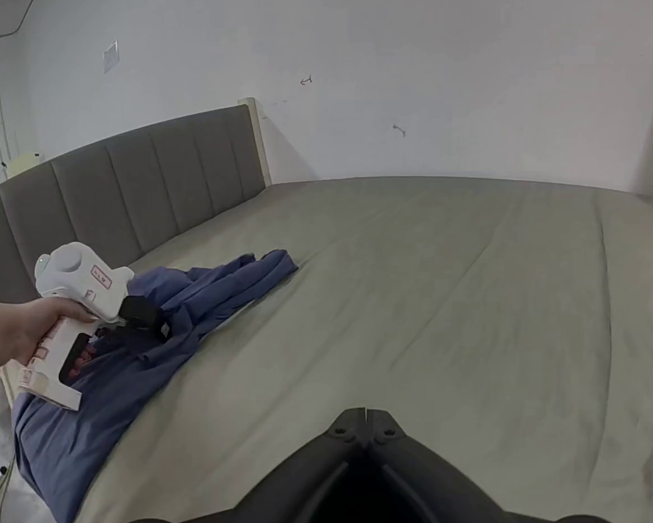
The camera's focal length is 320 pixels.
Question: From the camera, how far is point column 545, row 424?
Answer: It's about 207 mm away.

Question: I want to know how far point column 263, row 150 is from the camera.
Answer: The depth is 1291 mm.

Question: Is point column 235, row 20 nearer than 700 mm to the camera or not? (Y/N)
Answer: N

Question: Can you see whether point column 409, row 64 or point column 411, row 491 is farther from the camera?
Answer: Point column 409, row 64 is the more distant one.

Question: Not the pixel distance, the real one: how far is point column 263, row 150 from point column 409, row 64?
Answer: Straight line: 685 mm.

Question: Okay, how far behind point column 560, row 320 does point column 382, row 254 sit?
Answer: Roughly 239 mm.

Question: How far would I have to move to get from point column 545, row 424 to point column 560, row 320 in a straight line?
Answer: About 158 mm.

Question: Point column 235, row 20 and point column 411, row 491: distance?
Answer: About 1539 mm.

